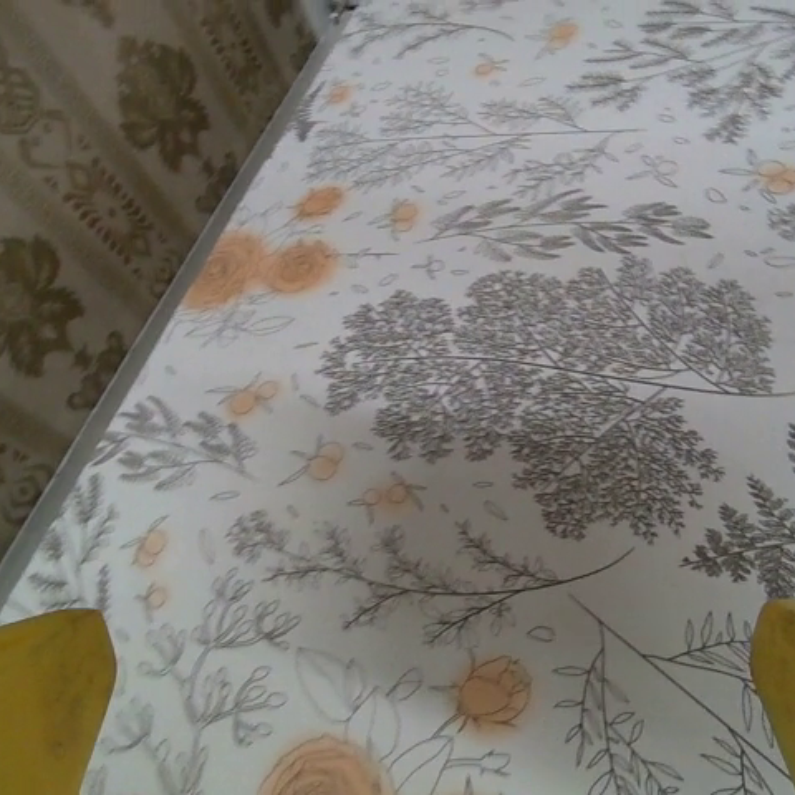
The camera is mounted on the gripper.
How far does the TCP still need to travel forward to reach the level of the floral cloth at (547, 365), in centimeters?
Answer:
It's 13.6 cm.
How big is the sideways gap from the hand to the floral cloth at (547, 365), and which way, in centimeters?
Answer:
4.2 cm to the right to line up with the floral cloth at (547, 365).
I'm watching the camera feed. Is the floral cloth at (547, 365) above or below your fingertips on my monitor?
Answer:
The floral cloth at (547, 365) appears above the fingertips in the picture.
